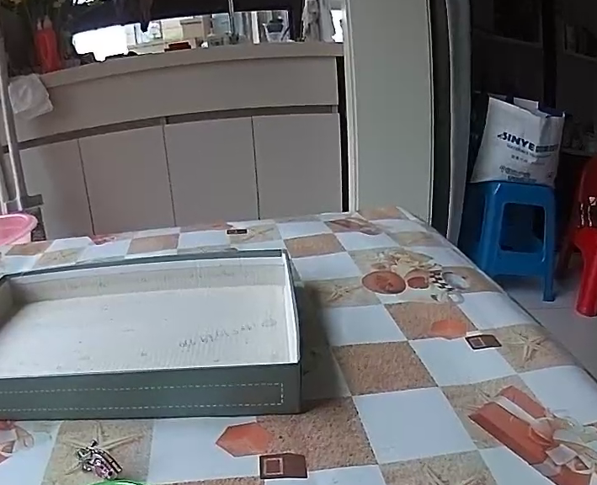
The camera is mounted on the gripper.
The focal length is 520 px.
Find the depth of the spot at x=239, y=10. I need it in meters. 2.044 meters or so.
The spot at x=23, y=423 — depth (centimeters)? 29.4 centimeters or so.
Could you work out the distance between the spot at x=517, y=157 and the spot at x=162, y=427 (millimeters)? It's about 1680 millimeters.
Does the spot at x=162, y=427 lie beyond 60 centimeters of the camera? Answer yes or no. No
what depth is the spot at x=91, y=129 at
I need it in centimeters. I'd estimate 160.4 centimeters.
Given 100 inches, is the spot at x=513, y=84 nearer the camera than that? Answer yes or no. Yes
